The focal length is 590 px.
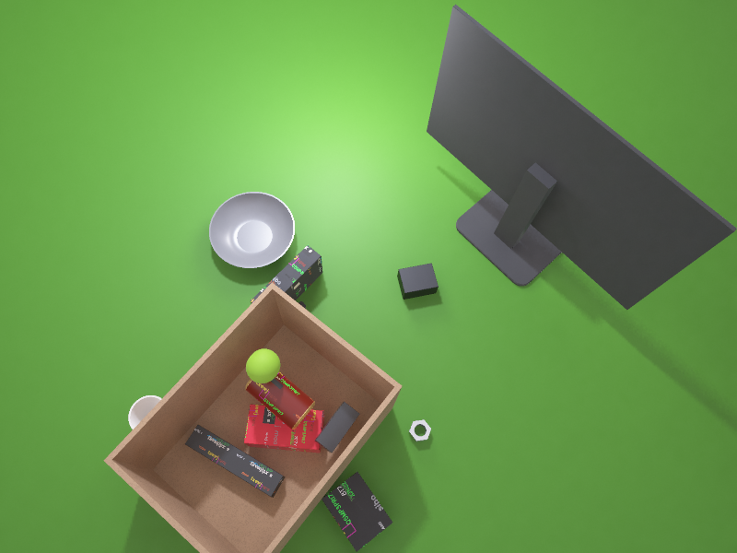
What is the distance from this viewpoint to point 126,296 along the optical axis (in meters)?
1.29

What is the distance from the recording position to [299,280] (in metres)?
1.23

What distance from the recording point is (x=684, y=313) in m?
1.32

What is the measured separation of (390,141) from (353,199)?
188 millimetres

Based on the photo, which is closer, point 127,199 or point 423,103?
point 127,199

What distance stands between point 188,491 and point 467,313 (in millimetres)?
675

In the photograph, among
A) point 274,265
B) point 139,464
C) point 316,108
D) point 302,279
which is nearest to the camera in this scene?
point 139,464

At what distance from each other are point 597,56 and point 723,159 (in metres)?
0.42

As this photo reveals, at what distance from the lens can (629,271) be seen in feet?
3.68

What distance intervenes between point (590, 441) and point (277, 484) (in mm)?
633

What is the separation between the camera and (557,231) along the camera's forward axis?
3.990 ft

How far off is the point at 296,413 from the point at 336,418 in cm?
8.3

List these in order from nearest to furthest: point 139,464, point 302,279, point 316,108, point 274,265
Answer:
point 139,464 → point 302,279 → point 274,265 → point 316,108

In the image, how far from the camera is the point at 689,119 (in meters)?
1.52

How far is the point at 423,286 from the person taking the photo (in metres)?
1.28

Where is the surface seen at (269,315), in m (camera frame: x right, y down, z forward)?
(-0.193, 0.076, 1.153)

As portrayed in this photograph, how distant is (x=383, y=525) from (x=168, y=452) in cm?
44.4

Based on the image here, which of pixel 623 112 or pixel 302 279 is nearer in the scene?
pixel 302 279

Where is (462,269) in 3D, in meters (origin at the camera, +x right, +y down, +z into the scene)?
(0.214, -0.016, 1.340)

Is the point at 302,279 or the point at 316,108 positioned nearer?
the point at 302,279

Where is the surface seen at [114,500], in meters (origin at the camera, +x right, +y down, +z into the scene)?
(-0.486, 0.428, 1.133)

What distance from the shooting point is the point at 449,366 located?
125.5 cm

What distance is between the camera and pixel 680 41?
1.62m
